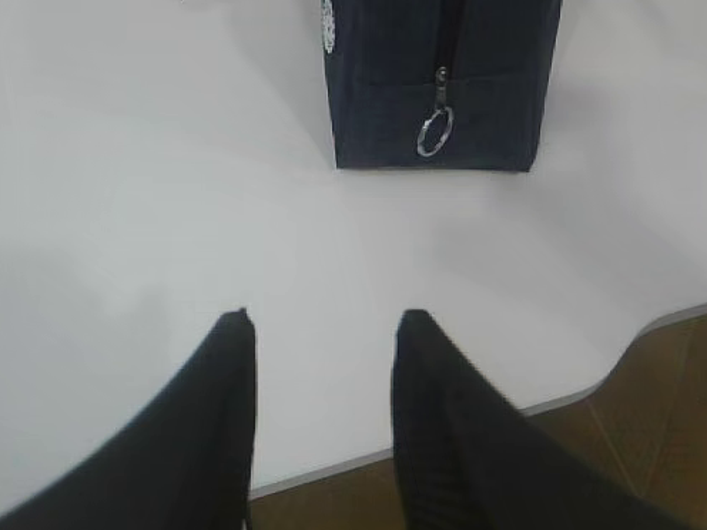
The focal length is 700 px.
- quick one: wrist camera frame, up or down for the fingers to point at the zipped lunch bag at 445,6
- up
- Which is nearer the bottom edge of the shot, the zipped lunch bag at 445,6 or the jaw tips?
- the jaw tips
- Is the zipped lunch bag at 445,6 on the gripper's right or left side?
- right
